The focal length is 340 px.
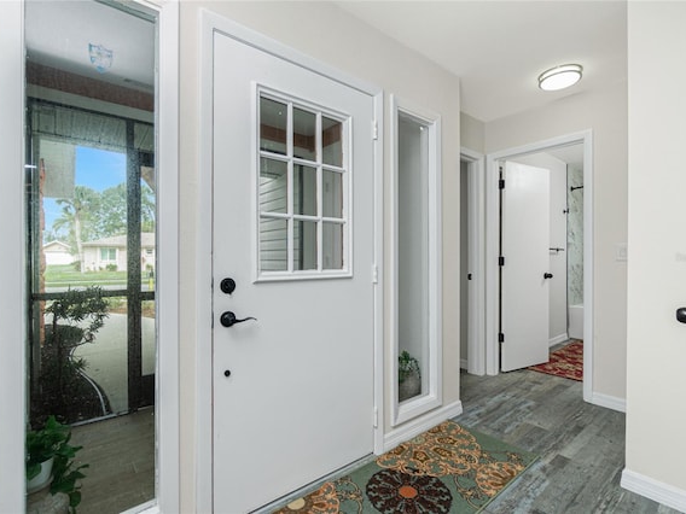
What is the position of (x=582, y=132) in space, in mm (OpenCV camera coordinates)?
(2007, -1049, 2930)

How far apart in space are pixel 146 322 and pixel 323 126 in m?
1.26

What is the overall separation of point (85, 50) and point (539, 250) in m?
4.11

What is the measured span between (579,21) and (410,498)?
279cm

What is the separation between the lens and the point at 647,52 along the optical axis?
1.76 metres

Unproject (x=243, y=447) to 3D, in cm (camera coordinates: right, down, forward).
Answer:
(-44, 84, 150)

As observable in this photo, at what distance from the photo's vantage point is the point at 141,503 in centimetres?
128

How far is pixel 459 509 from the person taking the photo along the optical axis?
159 cm

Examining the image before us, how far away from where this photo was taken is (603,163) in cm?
283

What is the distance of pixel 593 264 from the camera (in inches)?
114

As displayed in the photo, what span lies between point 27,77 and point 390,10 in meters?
1.72

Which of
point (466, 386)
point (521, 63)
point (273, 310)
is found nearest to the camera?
point (273, 310)

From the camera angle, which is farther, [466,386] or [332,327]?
[466,386]

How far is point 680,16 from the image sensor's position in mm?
1666

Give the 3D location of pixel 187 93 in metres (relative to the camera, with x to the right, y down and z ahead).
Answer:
(-0.63, -0.66, 1.35)

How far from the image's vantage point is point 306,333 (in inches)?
67.5

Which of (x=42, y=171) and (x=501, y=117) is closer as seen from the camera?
(x=42, y=171)

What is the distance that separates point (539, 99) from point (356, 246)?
2.39 metres

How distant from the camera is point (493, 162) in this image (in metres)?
3.48

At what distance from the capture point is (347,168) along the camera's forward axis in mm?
1881

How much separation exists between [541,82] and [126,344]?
10.7 ft

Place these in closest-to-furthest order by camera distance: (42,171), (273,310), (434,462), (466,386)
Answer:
(42,171) < (273,310) < (434,462) < (466,386)

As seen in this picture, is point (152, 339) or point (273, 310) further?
point (273, 310)
